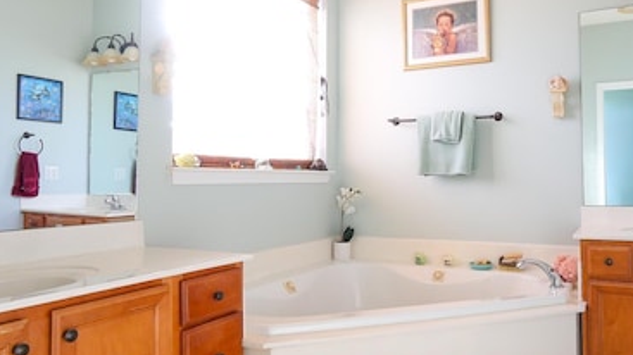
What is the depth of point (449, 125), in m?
2.961
